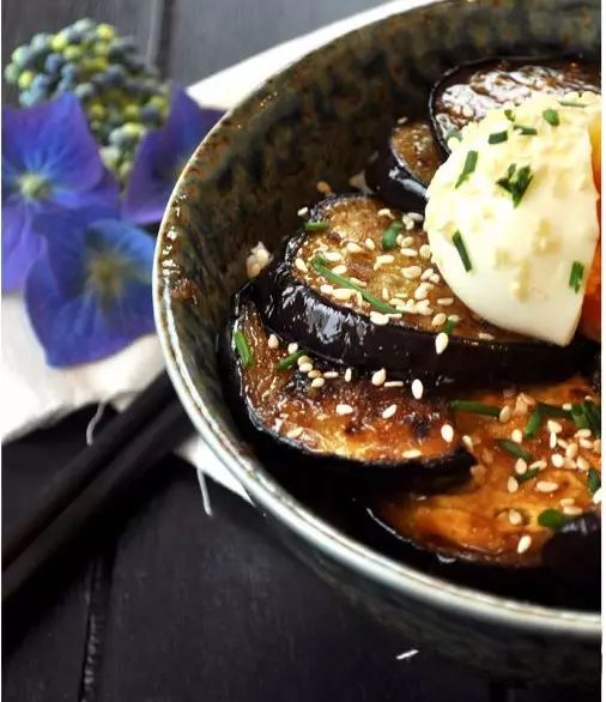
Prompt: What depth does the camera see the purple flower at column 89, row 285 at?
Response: 16.7 in.

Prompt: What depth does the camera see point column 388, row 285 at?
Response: 13.2 in.

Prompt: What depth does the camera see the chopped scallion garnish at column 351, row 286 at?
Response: 13.1 in.

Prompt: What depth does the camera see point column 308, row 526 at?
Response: 11.5 in.

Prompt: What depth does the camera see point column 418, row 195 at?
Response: 14.1 in.

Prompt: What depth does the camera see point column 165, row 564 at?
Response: 14.8 in.

